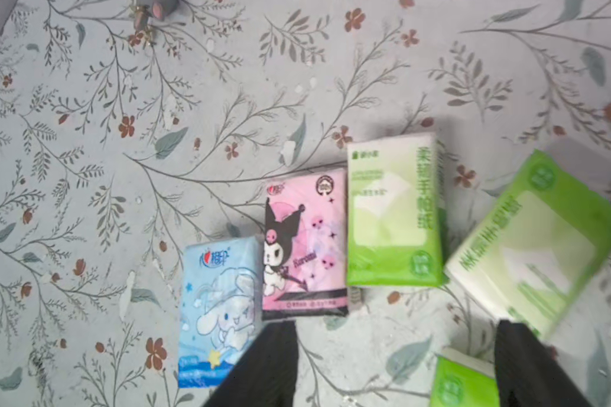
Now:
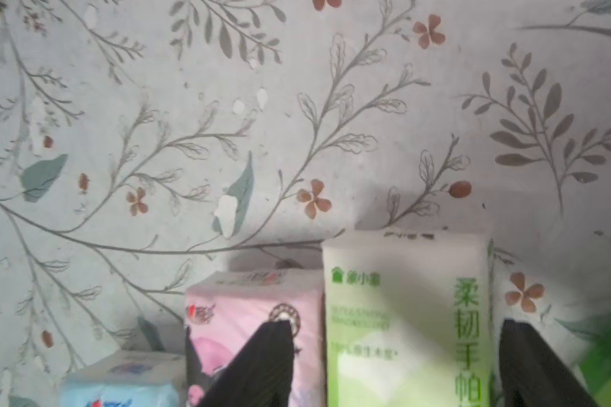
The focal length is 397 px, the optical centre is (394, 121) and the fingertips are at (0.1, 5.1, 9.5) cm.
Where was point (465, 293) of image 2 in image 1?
[423, 155]
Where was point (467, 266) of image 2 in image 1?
[424, 142]
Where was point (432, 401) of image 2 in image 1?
[405, 213]
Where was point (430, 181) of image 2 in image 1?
[410, 119]
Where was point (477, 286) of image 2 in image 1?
[429, 152]
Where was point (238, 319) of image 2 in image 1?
[298, 188]
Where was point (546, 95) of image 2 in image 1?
[474, 66]
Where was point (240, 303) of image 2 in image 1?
[300, 179]
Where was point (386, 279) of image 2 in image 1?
[381, 153]
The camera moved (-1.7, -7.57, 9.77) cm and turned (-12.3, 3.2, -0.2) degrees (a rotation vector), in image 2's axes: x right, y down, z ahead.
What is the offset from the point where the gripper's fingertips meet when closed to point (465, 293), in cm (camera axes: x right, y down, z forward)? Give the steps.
Same point in image 1: (423, 155)
Lens distortion: small
Without the rotation = (423, 155) rotated by (12.3, -3.2, 0.2) degrees = (401, 69)
Shift in y = 69 - 293 = -224 px
Pixels from centre = 69 - 121 = -52 px
Depth = (focal length * move down - pixels from centre * move ahead) / shift = (397 * (-7.57) - (-52) * 9.77) / (-224) = (-3005.29 - (-508.04)) / (-224) = -2497.25 / (-224) = 11.1 cm
Right of the camera ≈ 2.0 cm
Down from the camera ≈ 4.5 cm
From the fingertips = (right, down, depth) - fingertips = (2.0, 4.5, 11.1) - (0.1, 5.1, 9.5) = (1.9, -0.6, 1.6) cm
Between the fingers? no
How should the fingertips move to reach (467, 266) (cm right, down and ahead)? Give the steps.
Same point in image 1: (424, 142)
Lens distortion: small
Without the rotation = (424, 142) rotated by (12.3, -3.2, 0.2) degrees = (402, 56)
Shift in y = 56 - 266 = -210 px
Pixels from centre = 56 - 121 = -65 px
Depth = (focal length * move down - pixels from centre * move ahead) / shift = (397 * (-7.57) - (-65) * 9.77) / (-210) = (-3005.29 - (-635.05)) / (-210) = -2370.24 / (-210) = 11.3 cm
Right of the camera ≈ 2.1 cm
Down from the camera ≈ 3.8 cm
From the fingertips = (right, down, depth) - fingertips = (2.1, 3.8, 11.3) - (0.1, 5.1, 9.5) = (2.0, -1.3, 1.8) cm
Between the fingers? no
